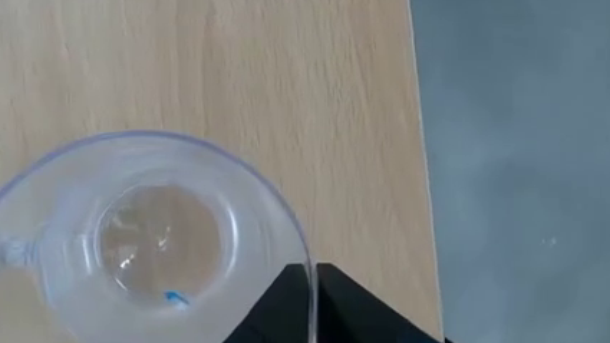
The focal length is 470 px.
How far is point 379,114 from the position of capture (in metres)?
0.183

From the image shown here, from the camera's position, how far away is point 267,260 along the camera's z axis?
0.565ft

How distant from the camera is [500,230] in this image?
1.207 metres

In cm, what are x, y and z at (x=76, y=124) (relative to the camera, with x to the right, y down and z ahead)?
(-7.9, -1.6, 15.7)

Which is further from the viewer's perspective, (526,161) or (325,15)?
(526,161)

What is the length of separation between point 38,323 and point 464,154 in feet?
3.692

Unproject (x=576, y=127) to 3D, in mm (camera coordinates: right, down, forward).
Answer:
(682, -109, 1233)

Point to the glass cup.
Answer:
(129,266)

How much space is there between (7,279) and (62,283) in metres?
0.018

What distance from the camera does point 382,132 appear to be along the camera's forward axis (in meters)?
0.184

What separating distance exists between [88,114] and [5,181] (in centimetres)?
3.7

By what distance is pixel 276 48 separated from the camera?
0.173 metres

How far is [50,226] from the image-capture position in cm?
15.4

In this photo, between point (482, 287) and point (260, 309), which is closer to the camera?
point (260, 309)

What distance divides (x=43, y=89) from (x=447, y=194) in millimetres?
1105

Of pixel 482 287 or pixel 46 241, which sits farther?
pixel 482 287

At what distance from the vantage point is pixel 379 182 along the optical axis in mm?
185

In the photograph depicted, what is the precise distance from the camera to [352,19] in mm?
178
